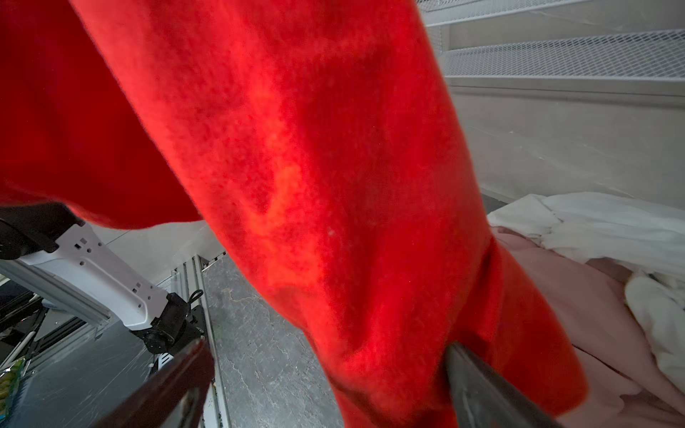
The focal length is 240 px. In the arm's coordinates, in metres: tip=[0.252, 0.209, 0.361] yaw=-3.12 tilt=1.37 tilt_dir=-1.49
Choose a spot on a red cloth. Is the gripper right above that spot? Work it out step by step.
Red cloth: pixel (291, 103)
Going straight down, the gripper lands at: (325, 350)
Offset right in the picture ≈ 0.013 m (measured in the arm's xy plane; from this camera angle, the point appears left of the landing spot)
Offset up in the picture ≈ 0.019 m
Picture right, in the arm's axes = (cos(yaw), sin(yaw)) = (cos(-3.12), sin(-3.12)) = (-1.000, -0.022)
Picture up, in the arm's axes = (-sin(yaw), cos(yaw)) = (0.022, -1.000)
Move = offset right · picture right + offset up · picture up = 0.013 · (-1.000, -0.022) + 0.019 · (0.022, -1.000) = (-0.013, -0.019) m
Goal = tip + move = (0.252, 0.209) + (-0.013, -0.019) = (0.239, 0.190) m
Length of the move = √((-0.013)² + (-0.019)²) = 0.023 m
Lined up (within 0.02 m)? 0.023 ≥ 0.02, so no
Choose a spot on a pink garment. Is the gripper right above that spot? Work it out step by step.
Pink garment: pixel (583, 295)
Going straight down, the gripper lands at: (325, 350)
Offset right in the picture ≈ 0.283 m
Offset up in the picture ≈ 0.141 m
Picture right, in the arm's axes = (cos(yaw), sin(yaw)) = (cos(-3.12), sin(-3.12)) = (-1.000, -0.022)
Picture up, in the arm's axes = (-sin(yaw), cos(yaw)) = (0.022, -1.000)
Move = offset right · picture right + offset up · picture up = 0.283 · (-1.000, -0.022) + 0.141 · (0.022, -1.000) = (-0.280, -0.147) m
Goal = tip + move = (0.252, 0.209) + (-0.280, -0.147) = (-0.028, 0.062) m
Length of the move = √((-0.280)² + (-0.147)²) = 0.316 m
Lined up (within 0.02 m)? 0.316 ≥ 0.02, so no
